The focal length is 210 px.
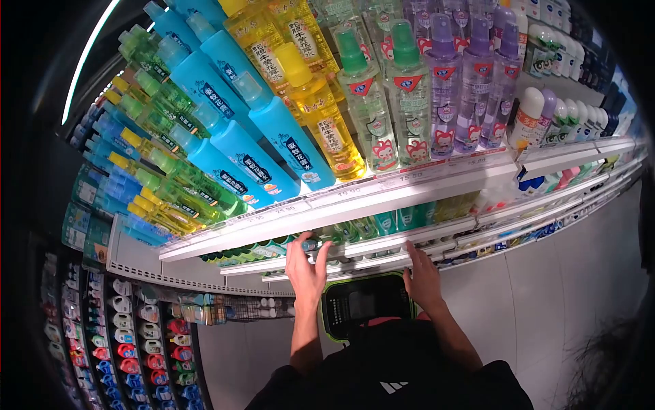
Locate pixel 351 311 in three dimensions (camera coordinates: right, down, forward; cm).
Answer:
(9.9, 67.9, 143.2)

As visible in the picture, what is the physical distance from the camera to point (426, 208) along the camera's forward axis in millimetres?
424

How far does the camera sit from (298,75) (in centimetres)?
16.0

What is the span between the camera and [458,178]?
0.883 feet

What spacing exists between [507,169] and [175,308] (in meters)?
1.390

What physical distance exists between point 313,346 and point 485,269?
1.419 m

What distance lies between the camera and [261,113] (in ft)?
0.618

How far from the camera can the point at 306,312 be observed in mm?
403

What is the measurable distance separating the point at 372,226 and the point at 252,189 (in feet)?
0.999

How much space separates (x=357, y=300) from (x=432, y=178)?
138.2 centimetres

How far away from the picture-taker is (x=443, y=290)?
1299mm

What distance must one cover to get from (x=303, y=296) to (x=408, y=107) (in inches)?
14.93

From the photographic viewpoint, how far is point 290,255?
16.20 inches

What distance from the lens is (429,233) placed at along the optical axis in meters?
0.513

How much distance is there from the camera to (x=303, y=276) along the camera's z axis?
395 mm

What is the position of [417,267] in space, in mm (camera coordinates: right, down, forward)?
(199, 121, 486)

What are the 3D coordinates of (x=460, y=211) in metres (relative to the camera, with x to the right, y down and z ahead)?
(0.302, -0.017, 0.449)

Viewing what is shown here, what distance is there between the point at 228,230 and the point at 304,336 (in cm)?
27.2
